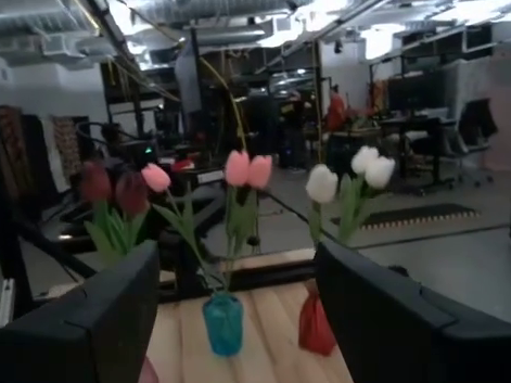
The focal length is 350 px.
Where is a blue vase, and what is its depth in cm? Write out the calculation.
Pixel: (222, 309)
Endpoints: (222, 293), (222, 356)
Size in the image = 356 - 293 = 63 px
Actual size ≈ 10.0 cm
Depth = focal length * actual size / size in the image = 350 * 10.0 / 63 = 55.6 cm
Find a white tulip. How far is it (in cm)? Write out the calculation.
Pixel: (321, 183)
Endpoints: (316, 201), (327, 168)
Size in the image = sqrt((327 - 316)^2 + (201 - 168)^2) = 35 px
Actual size ≈ 4.3 cm
Depth = focal length * actual size / size in the image = 350 * 4.3 / 35 = 43.0 cm
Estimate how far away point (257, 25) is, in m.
5.182
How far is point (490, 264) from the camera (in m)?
2.428
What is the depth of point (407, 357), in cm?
6.5
